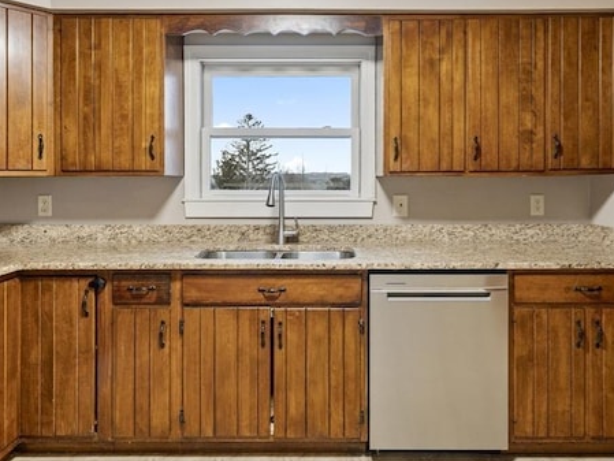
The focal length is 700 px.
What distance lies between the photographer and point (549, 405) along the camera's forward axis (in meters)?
2.95

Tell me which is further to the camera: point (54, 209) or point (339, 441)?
point (54, 209)

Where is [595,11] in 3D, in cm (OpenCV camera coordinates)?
(136, -104, 323)

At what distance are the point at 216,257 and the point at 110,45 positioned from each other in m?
1.12

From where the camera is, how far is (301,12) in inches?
131

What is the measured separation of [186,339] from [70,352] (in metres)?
0.51

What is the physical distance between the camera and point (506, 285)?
9.60 ft

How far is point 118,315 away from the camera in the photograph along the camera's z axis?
310cm

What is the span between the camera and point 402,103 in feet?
10.9

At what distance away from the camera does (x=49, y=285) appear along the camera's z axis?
3.09 metres

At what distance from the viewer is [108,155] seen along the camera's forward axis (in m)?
3.42

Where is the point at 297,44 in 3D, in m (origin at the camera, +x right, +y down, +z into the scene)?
(-0.05, -0.98, 3.69)

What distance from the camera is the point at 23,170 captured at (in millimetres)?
3313

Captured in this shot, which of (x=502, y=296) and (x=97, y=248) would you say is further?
(x=97, y=248)

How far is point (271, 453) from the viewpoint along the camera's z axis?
3.10 meters

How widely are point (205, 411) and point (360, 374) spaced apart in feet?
2.27

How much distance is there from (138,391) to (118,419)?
0.49ft

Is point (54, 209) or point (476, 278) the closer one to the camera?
point (476, 278)

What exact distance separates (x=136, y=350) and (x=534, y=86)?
2.19 m

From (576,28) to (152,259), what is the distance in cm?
225

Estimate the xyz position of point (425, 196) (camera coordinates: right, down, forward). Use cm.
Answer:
(63, -18, 368)
